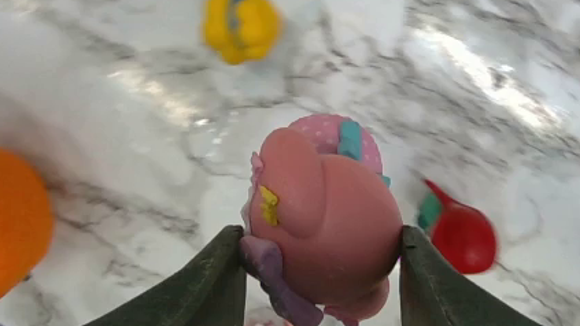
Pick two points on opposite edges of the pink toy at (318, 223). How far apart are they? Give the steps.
True span: about 4.1 cm
Edges: (246, 223), (401, 223)
Span in the image = 401 - 246 = 155 px
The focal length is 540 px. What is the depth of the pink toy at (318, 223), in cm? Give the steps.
Depth = focal length * true span / span in the image = 540 * 4.1 / 155 = 14.3 cm
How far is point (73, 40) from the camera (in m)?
0.257
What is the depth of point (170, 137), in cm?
27.3
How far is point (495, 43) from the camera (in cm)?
26.7
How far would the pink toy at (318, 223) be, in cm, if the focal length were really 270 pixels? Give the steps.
Depth = focal length * true span / span in the image = 270 * 4.1 / 155 = 7.1 cm
